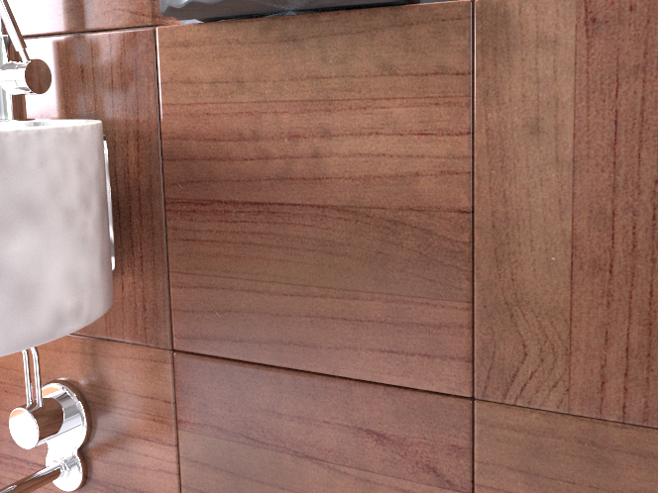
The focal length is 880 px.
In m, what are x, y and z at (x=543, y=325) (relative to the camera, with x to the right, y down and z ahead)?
(0.16, 0.06, 0.68)

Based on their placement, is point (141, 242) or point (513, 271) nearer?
point (513, 271)

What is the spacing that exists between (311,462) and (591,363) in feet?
0.92

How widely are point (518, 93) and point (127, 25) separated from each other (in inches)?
15.5

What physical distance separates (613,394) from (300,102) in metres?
0.35

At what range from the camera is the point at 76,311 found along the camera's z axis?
707 millimetres

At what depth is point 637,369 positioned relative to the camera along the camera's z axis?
65 centimetres

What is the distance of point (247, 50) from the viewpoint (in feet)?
2.54

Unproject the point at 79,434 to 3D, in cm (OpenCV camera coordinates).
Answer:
(-27, 20, 95)

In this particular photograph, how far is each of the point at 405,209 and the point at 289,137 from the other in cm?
13

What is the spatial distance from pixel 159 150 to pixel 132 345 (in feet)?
0.68

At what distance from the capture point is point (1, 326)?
639 millimetres

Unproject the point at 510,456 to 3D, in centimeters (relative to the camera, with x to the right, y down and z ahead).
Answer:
(15, 17, 71)

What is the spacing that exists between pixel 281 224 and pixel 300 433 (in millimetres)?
195

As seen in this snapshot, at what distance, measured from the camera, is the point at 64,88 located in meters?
0.89

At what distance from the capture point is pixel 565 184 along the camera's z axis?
0.65 m

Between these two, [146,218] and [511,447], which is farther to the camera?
[146,218]

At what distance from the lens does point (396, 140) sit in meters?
0.72

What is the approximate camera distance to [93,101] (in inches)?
34.5

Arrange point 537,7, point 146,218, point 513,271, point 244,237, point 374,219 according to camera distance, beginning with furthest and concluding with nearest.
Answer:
1. point 146,218
2. point 244,237
3. point 374,219
4. point 513,271
5. point 537,7

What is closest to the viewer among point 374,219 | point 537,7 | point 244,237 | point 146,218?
point 537,7

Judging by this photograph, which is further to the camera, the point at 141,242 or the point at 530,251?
the point at 141,242

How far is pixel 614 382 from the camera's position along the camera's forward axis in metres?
0.66
